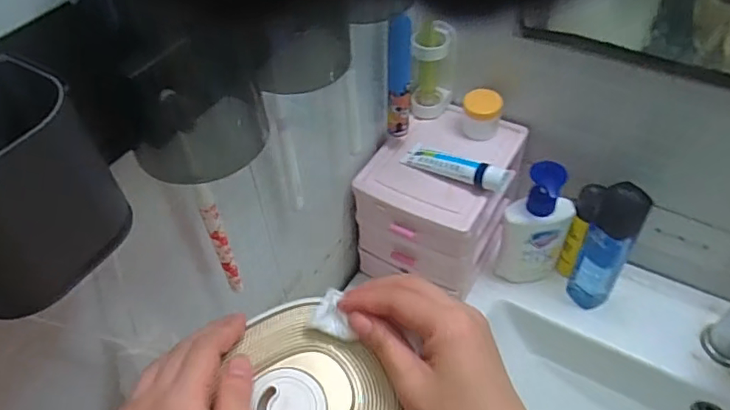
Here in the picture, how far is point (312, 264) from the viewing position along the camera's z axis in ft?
1.89

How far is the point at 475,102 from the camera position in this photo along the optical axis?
1.870ft

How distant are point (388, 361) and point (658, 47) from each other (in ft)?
3.63

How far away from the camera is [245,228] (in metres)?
0.44

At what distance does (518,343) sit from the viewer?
66.2 cm

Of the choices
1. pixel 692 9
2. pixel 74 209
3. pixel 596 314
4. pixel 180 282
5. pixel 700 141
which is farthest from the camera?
pixel 692 9

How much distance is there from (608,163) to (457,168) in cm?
16.8

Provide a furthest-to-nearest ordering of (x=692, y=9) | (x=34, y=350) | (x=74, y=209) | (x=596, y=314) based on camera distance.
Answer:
(x=692, y=9), (x=596, y=314), (x=34, y=350), (x=74, y=209)

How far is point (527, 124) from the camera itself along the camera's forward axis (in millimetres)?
593

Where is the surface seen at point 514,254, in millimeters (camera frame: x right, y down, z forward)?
(169, 56, 612)

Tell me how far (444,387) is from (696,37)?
1.09 meters

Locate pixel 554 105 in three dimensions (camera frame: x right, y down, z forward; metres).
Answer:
(0.197, -0.103, 0.561)

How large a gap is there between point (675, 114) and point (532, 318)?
0.28 metres

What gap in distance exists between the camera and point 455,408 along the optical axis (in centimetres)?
29.2

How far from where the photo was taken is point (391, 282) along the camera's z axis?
33.9cm

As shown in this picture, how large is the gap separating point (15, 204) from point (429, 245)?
0.41 m

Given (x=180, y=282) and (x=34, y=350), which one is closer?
(x=34, y=350)

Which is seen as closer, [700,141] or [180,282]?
[180,282]

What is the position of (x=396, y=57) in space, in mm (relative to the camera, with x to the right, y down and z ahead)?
(30, -140, 514)

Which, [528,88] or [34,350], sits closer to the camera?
[34,350]

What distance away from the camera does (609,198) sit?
52.7 cm

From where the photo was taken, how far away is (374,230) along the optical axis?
1.961ft

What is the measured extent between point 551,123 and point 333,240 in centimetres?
26.6
